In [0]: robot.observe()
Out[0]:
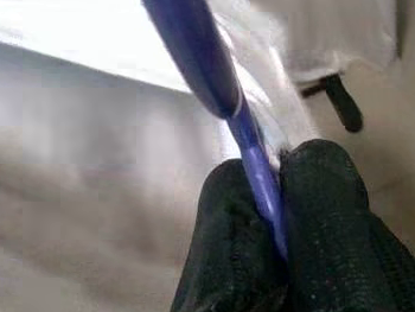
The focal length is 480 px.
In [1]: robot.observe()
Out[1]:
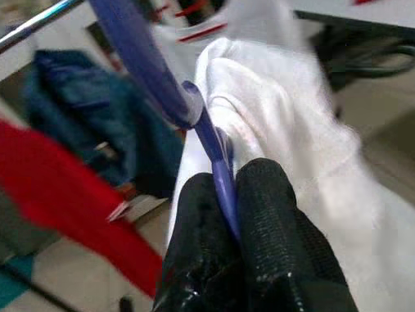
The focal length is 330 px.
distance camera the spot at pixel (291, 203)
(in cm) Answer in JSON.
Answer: {"result_cm": 7.1}
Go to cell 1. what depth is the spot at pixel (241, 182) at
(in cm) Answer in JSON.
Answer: {"result_cm": 7.9}
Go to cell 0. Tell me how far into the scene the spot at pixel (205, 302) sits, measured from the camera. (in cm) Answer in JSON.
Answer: {"result_cm": 6.1}
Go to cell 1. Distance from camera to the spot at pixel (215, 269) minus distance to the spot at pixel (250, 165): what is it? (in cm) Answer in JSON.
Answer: {"result_cm": -2.4}
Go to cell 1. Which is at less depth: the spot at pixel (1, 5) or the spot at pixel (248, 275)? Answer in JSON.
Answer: {"result": "spot at pixel (248, 275)"}
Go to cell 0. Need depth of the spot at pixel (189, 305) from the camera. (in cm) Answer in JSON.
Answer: {"result_cm": 6.4}
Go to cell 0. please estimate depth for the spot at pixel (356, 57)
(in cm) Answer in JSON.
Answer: {"result_cm": 82.4}
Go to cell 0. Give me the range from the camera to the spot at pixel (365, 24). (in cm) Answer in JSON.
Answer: {"result_cm": 75.4}
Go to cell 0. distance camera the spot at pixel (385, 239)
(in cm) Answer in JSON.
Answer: {"result_cm": 6.6}
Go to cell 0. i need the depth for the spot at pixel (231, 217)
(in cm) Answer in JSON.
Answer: {"result_cm": 7.3}
